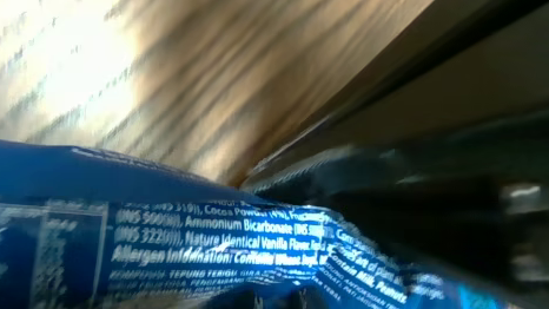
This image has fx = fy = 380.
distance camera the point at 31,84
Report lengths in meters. The depth is 0.097 m.
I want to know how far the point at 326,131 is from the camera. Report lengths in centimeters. 7.9 cm or so.
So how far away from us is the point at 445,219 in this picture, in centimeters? It's about 8.7 cm away.
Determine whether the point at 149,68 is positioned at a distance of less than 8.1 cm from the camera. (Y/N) N
